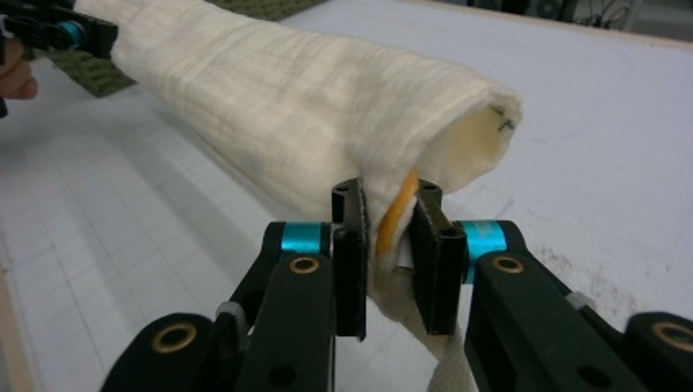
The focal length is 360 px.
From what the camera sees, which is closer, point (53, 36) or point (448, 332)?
point (448, 332)

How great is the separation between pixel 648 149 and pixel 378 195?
0.762ft

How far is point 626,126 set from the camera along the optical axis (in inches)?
9.74

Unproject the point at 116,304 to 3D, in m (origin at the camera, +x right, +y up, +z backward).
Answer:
(-0.123, -0.058, -0.189)

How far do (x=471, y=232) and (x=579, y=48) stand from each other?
358 mm

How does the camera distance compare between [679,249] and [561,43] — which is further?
[561,43]

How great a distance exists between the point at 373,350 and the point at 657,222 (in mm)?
166

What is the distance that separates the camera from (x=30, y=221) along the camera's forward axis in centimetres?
24.6

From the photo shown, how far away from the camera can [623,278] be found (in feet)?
0.55

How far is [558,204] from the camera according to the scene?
0.20 m

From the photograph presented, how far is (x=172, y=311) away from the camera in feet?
0.60

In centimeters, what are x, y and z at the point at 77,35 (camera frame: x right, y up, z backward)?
(-17.5, 10.5, -23.0)

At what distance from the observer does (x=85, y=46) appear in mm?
240

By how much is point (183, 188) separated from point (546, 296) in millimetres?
246

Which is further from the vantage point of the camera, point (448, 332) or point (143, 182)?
point (143, 182)

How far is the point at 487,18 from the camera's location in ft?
1.37

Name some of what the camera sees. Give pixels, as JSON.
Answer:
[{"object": "cloth", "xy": [301, 106]}]

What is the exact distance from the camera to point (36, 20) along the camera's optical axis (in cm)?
22.7
